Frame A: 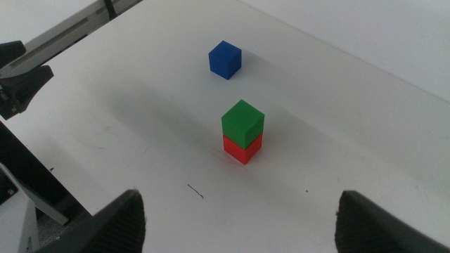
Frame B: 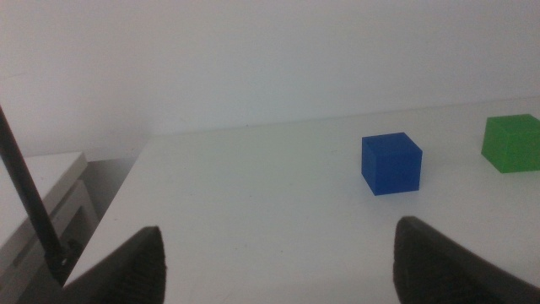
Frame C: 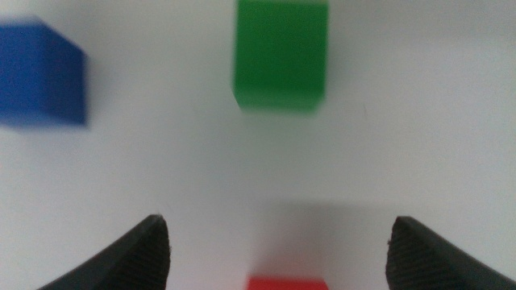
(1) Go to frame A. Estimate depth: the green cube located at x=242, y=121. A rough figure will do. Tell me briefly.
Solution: Around 0.49 metres.
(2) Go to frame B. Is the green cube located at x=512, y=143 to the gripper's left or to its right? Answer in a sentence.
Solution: I'd say right.
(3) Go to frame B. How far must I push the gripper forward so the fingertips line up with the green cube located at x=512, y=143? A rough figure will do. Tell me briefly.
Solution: Something like 0.31 metres.
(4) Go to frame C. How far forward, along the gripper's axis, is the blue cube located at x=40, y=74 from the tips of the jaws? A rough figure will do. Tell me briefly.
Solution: Around 0.10 metres to go.
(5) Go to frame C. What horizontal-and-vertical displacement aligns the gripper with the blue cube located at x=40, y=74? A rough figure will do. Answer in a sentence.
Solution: It needs 0.12 metres left and 0.04 metres up.
